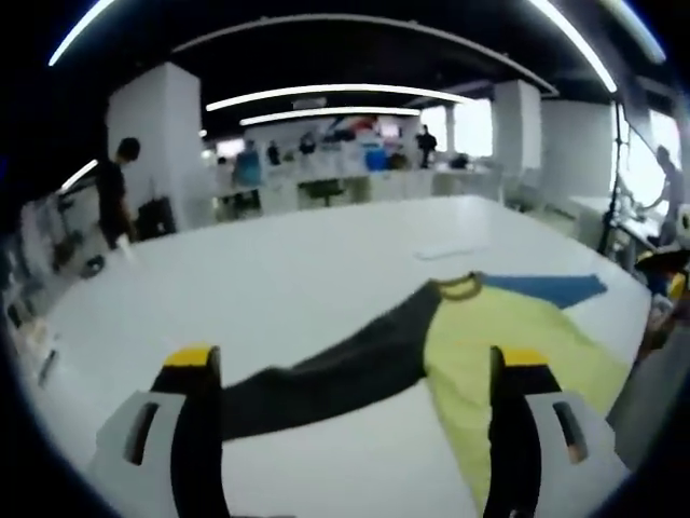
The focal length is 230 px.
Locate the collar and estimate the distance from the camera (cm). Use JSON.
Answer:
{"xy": [458, 286], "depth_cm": 45.1}

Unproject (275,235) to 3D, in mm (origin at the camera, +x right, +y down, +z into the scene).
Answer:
(-279, -60, 787)

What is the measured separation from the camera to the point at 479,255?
0.579 m

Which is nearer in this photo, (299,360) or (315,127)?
(299,360)

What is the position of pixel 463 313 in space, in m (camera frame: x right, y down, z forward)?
(0.201, 0.112, 0.378)

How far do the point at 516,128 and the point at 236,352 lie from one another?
490.6cm

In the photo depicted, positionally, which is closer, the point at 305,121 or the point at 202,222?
the point at 202,222

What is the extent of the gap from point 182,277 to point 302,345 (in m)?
0.478

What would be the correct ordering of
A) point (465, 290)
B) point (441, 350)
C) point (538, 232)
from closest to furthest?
point (441, 350) → point (465, 290) → point (538, 232)

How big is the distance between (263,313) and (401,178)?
7.692 feet

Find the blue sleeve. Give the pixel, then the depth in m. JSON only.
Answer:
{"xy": [540, 288], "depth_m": 0.403}

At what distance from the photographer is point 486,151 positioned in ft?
16.324

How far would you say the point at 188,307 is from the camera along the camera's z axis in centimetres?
42.3

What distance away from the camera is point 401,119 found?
6745 millimetres

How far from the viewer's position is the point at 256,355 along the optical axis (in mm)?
318

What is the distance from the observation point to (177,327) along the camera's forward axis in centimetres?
35.8

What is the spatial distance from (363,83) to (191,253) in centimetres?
548.4

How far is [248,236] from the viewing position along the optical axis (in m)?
0.802

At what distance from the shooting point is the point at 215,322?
385 mm

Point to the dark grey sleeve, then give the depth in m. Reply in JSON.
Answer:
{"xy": [323, 377], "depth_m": 0.281}
